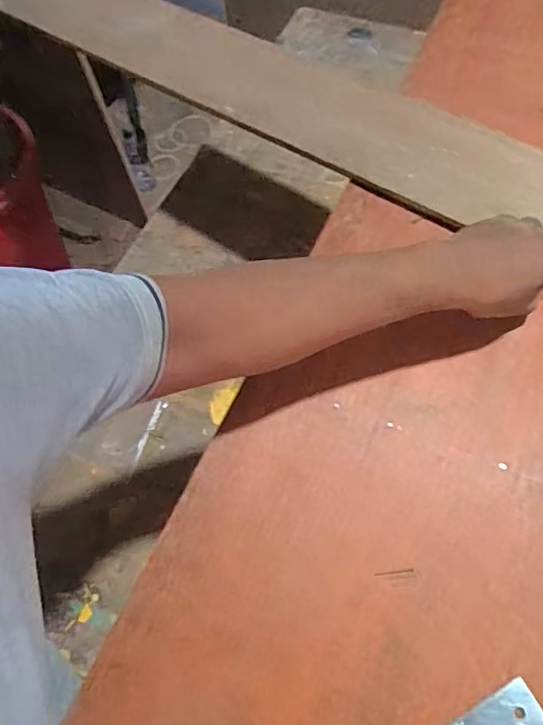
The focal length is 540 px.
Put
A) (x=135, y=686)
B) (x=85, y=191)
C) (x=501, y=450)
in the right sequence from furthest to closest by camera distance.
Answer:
(x=85, y=191) > (x=501, y=450) > (x=135, y=686)

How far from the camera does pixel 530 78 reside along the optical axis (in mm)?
695

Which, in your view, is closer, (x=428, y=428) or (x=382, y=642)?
(x=382, y=642)

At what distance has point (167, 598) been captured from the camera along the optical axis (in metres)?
0.45

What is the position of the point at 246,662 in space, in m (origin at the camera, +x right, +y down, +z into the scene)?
(-0.019, 0.240, 0.421)

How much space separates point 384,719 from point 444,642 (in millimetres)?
72

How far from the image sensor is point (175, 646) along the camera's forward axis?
1.421 ft

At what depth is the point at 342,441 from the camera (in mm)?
494

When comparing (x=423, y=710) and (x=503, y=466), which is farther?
(x=503, y=466)

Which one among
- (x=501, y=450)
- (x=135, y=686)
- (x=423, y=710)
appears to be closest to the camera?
(x=423, y=710)

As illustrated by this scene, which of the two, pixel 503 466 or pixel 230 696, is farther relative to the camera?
pixel 503 466

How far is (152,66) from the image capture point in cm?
79.8

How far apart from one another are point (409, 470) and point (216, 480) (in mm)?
174

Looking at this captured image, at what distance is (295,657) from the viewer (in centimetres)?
41.8

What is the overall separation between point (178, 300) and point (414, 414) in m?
0.24

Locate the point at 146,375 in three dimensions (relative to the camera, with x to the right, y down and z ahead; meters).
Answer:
(-0.085, 0.010, 0.377)

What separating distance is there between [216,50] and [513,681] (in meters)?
0.82

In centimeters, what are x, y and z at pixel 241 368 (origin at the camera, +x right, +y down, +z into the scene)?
(-2.3, 0.6, 44.0)

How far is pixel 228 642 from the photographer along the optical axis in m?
0.43

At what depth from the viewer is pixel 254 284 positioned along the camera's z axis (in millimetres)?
415

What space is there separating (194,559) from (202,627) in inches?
2.15

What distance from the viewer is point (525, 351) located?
509 millimetres

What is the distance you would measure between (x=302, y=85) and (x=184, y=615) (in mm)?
635
